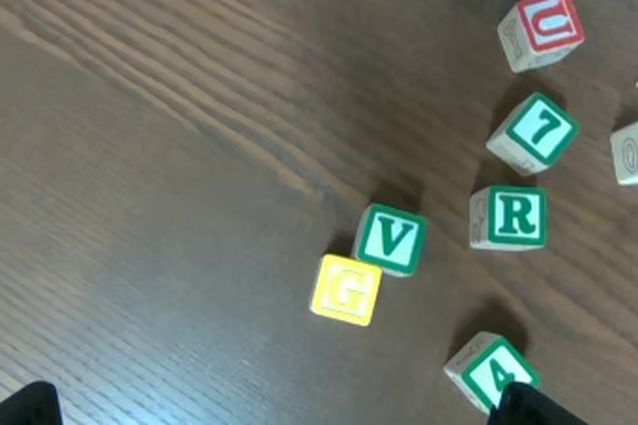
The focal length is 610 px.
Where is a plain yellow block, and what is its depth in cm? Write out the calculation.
Location: (348, 278)
Edge pixels: (317, 283), (375, 297)
Size in pixels = √((375 − 317)² + (297 − 283)²) = 60 px
Actual size ≈ 3.0 cm
Depth = focal length × actual size ÷ size in pixels = 610 × 3.0 ÷ 60 = 30.5 cm
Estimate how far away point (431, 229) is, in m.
0.34
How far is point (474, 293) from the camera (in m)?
0.33
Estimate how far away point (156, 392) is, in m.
0.33
